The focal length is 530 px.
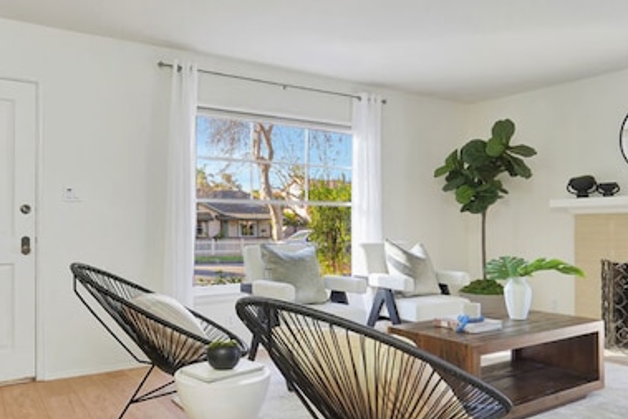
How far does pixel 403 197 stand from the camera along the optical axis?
5.41 metres

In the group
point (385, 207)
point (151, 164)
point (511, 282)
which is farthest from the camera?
point (385, 207)

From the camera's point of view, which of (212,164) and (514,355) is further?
(212,164)

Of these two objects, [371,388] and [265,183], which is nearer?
[371,388]

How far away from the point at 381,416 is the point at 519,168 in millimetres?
4082

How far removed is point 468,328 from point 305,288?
47.7 inches

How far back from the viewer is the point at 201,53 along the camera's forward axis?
4.17 metres

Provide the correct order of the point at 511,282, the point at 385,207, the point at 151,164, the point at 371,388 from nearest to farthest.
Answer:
1. the point at 371,388
2. the point at 511,282
3. the point at 151,164
4. the point at 385,207

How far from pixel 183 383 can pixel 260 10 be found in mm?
2369

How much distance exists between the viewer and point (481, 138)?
5.87 m

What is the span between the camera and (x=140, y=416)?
2.78m

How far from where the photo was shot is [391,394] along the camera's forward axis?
148 cm

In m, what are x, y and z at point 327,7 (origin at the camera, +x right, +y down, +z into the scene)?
(0.08, -1.25, 3.33)

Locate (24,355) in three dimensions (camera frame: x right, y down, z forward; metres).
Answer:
(-1.90, 0.95, 3.42)

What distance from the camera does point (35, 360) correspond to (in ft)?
11.3

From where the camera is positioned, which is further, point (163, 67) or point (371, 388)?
point (163, 67)

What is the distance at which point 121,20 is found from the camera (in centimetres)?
349

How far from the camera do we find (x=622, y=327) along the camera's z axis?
457 cm

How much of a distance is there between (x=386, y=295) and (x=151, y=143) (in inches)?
81.9

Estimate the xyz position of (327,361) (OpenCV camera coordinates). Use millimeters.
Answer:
(37, 438, 1527)

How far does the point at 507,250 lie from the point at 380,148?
178 cm

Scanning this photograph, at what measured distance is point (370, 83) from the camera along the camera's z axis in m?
5.09

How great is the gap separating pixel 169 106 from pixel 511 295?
107 inches
